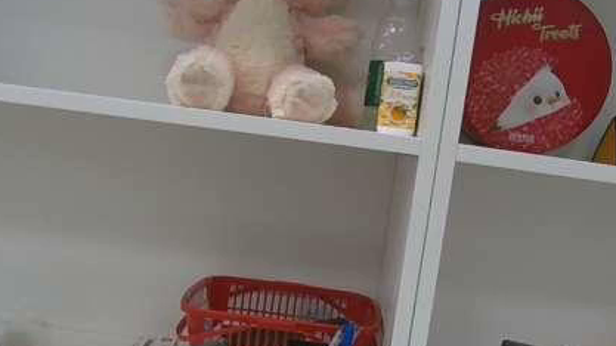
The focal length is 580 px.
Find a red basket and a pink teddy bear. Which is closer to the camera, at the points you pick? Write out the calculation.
Red basket: pixel (291, 306), depth ~ 85.0 cm
Pink teddy bear: pixel (265, 59), depth ~ 68.5 cm
Depths: 68.5 < 85.0
Answer: pink teddy bear
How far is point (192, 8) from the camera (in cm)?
70.2
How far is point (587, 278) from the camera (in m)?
0.861
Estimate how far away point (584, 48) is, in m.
0.742
